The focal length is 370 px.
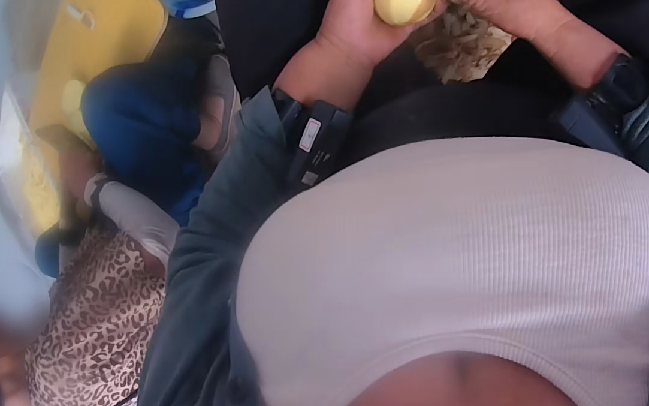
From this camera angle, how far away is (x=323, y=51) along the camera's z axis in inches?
11.63

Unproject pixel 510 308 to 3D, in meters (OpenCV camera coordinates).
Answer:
(0.072, 0.043, 0.128)

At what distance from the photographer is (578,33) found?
0.197 m

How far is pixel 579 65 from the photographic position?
0.664 ft

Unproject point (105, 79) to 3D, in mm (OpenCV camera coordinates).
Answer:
(-429, -221, 579)

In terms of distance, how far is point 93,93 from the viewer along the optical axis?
1.890 feet

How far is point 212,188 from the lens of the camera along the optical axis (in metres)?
0.316

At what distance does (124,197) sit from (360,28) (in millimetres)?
443

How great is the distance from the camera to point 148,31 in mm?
548

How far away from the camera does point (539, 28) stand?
212 mm

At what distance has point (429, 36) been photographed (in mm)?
593

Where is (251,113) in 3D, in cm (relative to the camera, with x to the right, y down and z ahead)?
(-6.3, -7.3, 29.8)

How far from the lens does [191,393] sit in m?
0.183
